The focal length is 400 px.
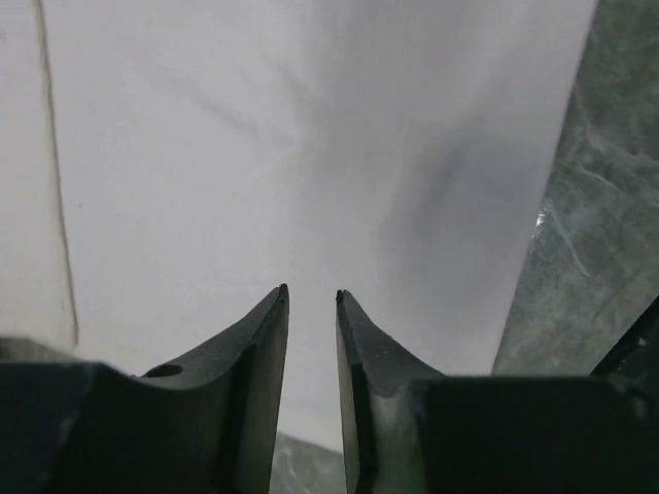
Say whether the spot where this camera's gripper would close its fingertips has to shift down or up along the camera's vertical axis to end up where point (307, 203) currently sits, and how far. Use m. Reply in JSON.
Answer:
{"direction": "up", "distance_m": 0.044}

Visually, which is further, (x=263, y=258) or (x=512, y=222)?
(x=263, y=258)

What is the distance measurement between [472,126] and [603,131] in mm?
56

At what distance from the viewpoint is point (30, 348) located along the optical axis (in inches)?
13.42

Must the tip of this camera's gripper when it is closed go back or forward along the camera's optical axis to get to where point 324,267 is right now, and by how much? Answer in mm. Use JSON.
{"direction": "forward", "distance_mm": 87}

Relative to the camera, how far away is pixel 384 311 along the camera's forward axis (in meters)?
0.233

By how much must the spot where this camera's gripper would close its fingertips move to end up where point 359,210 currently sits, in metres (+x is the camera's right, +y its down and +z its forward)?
(0.023, -0.039, 0.072)

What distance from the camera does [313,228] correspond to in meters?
0.232

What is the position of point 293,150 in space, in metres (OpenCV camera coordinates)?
(-0.019, -0.055, 0.222)

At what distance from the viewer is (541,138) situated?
0.609ft

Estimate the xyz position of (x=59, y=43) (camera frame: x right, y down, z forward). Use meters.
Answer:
(-0.167, -0.128, 0.248)

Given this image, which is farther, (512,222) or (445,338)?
(445,338)

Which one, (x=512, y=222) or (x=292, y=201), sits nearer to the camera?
(x=512, y=222)

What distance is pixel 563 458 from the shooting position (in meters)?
0.029

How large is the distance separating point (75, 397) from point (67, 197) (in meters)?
0.300

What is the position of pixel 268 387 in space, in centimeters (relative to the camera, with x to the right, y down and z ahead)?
(-1.6, 3.7, 10.8)

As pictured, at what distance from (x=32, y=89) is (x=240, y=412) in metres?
0.294

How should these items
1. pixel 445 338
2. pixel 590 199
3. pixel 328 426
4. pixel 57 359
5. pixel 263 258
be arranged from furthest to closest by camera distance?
pixel 57 359, pixel 328 426, pixel 263 258, pixel 445 338, pixel 590 199

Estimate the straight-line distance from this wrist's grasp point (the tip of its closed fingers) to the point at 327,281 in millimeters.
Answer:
89

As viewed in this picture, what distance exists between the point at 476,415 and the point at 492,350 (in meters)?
0.209

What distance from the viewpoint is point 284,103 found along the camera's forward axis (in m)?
0.216

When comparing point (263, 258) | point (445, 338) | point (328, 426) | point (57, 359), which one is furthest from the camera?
point (57, 359)

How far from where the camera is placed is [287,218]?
0.235 m

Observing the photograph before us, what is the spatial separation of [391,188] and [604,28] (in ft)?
0.368

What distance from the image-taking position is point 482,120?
0.626 feet

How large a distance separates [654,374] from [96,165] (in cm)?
34.1

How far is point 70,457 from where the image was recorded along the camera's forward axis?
3.3 cm
